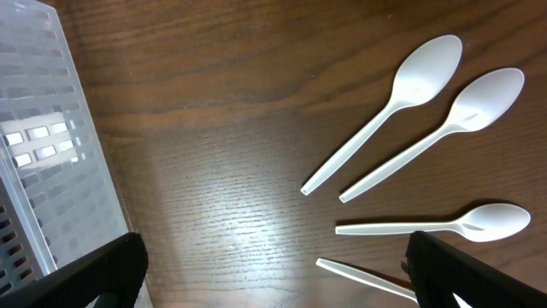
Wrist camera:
1. If the photo is trimmed a little at a time from the bottom, which of the white spoon seen at (426,71) or the pale utensil seen at (497,221) gets cut off first?
The pale utensil.
2. Pushing the white spoon seen at (426,71) from its left side in the image, would it travel toward the edge or the middle of the photo?
The edge.
3. Suppose the image is cut in two down the middle and only the right piece is saved. Is the white spoon seen at (426,71) in the saved piece?
Yes.
4. If the photo were rotated 90 degrees clockwise, which would be further left: the pale utensil seen at (497,221) or the white spoon seen at (426,71)?
The pale utensil.
